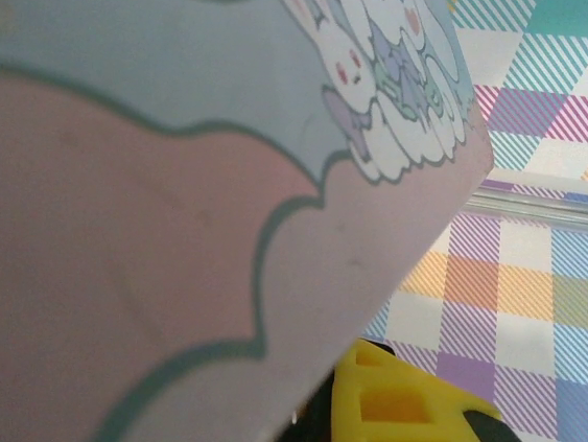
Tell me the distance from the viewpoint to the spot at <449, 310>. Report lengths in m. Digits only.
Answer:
0.701
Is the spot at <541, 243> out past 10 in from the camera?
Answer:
Yes.
